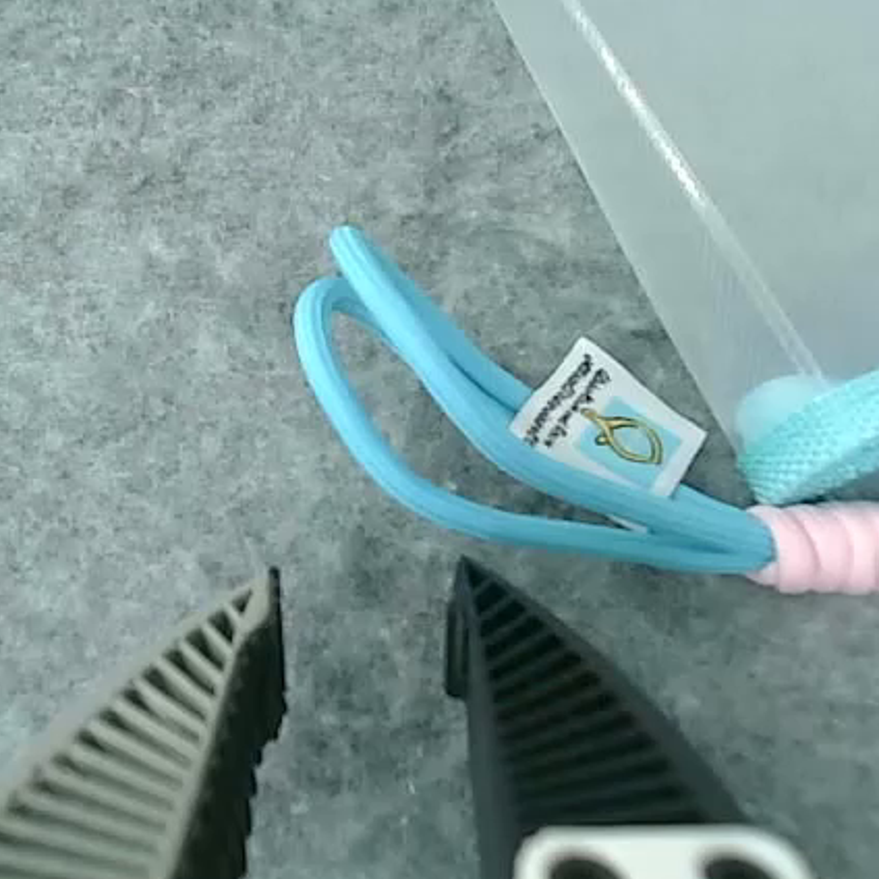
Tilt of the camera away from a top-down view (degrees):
22°
